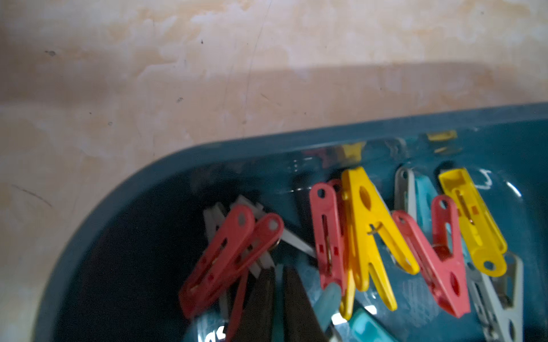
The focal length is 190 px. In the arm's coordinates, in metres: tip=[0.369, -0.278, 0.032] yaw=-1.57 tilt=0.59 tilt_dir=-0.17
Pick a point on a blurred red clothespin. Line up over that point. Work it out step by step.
Blurred red clothespin: pixel (231, 260)
Spot straight below the gripper: (277, 277)
Error right in the picture ≈ -0.021 m
Error up in the picture ≈ 0.012 m
Picture right, in the arm's axes = (cos(yaw), sin(yaw)) = (cos(-1.57), sin(-1.57)) = (0.001, -1.000)
Picture up, in the arm's axes = (-sin(yaw), cos(yaw)) = (1.000, 0.001)
Move = error right * picture right + error up * picture up = -0.021 * (0.001, -1.000) + 0.012 * (1.000, 0.001) = (0.012, 0.021) m
New position = tip + move = (0.369, -0.278) + (0.012, 0.021) = (0.381, -0.257) m
Distance to move = sqrt(0.012^2 + 0.021^2) = 0.024 m
Lined up to begin with (within 0.02 m)? 0.024 >= 0.02, so no
